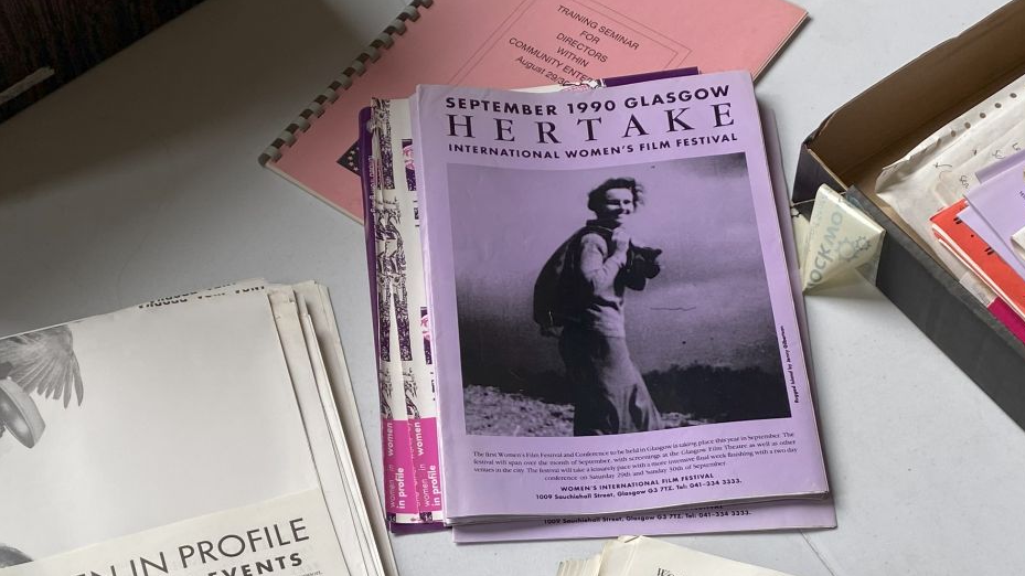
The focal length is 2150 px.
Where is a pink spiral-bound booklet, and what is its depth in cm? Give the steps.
Location: (541, 28)
Opposite edges: (260, 159), (799, 7)
Size in the image = √((799 - 260)² + (159 - 7)²) = 560 px
True size ≈ 34.3 cm
Depth = focal length × true size / size in the image = 2150 × 34.3 / 560 = 131.7 cm
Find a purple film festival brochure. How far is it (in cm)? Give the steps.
Location: (612, 301)
Opposite edges: (545, 94), (676, 509)
Size in the image = √((676 - 545)² + (509 - 94)²) = 435 px
True size ≈ 24.6 cm
Depth = focal length × true size / size in the image = 2150 × 24.6 / 435 = 121.6 cm
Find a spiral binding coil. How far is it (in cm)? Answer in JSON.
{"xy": [401, 23], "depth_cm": 131.8}
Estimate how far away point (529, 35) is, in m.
1.31
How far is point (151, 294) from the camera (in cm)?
122.6
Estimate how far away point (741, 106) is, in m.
1.28
